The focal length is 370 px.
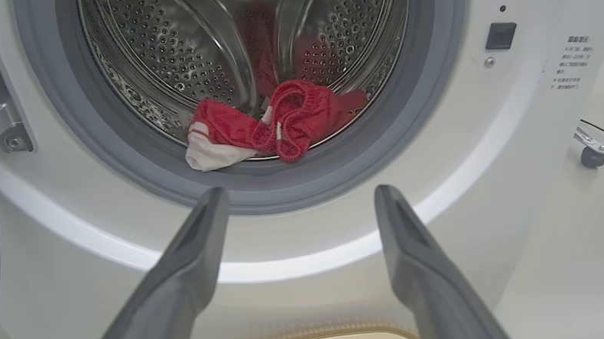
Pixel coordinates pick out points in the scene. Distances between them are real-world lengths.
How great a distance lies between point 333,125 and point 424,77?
4.50 inches

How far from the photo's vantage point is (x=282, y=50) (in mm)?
593

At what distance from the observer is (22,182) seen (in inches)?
11.66

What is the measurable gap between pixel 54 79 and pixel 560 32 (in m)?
0.376

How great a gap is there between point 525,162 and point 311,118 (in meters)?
0.203

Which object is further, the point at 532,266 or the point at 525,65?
the point at 532,266

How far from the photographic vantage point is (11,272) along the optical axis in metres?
0.356

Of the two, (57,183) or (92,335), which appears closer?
(57,183)

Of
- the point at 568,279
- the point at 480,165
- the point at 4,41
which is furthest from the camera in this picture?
the point at 568,279

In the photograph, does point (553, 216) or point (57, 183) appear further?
point (553, 216)

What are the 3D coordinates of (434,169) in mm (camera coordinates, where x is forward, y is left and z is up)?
(350, -124, 0)

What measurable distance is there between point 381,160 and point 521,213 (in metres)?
0.167

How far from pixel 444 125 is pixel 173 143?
0.777 ft

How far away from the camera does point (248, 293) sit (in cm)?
40.7

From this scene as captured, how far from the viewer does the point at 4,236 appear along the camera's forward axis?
0.325 m

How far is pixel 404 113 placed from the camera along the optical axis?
0.312m

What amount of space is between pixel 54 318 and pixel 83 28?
0.319m

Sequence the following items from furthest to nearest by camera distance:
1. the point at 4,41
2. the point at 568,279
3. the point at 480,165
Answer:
the point at 568,279
the point at 480,165
the point at 4,41

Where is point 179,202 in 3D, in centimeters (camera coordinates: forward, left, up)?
(34.6, 11.3, -3.1)

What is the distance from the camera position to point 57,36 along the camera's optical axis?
0.253 metres

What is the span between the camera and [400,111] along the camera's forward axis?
31.4cm

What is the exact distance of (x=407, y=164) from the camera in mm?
346

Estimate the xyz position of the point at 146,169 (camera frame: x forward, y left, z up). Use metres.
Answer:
(0.320, 0.134, 0.000)
